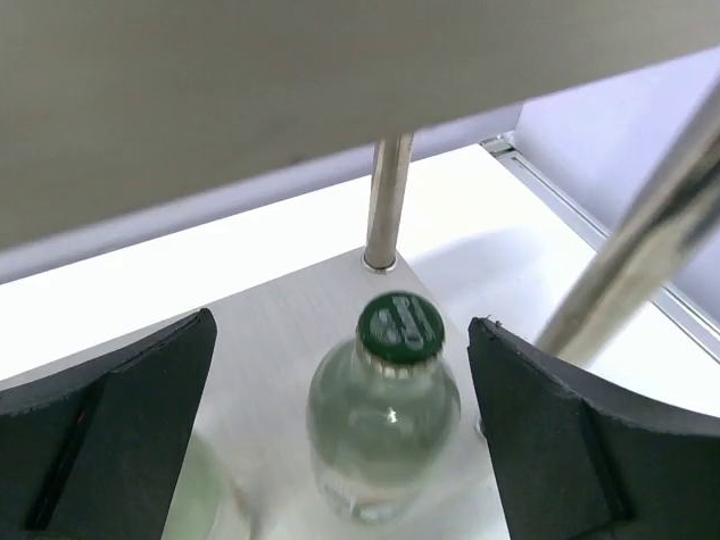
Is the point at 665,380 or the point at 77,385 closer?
the point at 77,385

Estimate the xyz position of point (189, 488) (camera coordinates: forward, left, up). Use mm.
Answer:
(146, 57, -72)

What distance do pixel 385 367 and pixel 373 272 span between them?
0.233m

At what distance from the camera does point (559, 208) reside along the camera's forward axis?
53.9 cm

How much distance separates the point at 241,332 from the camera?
320 millimetres

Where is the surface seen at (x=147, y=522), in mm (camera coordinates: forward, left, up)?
(104, 51, -60)

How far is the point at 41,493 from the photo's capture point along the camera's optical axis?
7.0cm

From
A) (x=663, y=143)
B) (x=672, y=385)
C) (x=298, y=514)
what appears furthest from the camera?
(x=663, y=143)

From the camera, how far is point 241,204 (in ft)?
1.599

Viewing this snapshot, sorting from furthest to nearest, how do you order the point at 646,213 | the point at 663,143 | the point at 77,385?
the point at 663,143
the point at 646,213
the point at 77,385

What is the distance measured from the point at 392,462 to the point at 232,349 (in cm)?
18.2

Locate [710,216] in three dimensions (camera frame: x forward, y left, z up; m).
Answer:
(0.129, -0.102, 0.016)

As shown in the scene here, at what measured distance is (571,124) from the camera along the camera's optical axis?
1.810ft

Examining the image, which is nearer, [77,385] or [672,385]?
[77,385]

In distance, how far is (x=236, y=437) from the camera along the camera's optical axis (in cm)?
27.3

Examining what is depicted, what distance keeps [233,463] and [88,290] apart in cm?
25.0

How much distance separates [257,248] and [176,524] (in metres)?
0.329

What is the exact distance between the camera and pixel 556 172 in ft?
1.953

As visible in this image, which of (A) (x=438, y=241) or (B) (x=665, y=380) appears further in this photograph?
(A) (x=438, y=241)

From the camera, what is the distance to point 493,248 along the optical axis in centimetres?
47.4

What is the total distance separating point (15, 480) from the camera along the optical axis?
0.065 metres

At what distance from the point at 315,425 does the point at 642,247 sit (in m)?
0.131

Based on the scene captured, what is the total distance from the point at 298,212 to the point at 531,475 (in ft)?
1.380
